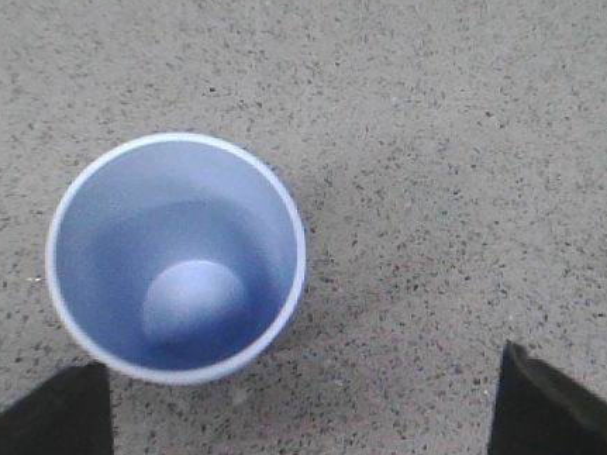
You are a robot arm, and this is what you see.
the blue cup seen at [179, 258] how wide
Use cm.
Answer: About 7.8 centimeters.
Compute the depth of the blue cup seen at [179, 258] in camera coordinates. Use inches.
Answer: About 12.2 inches.
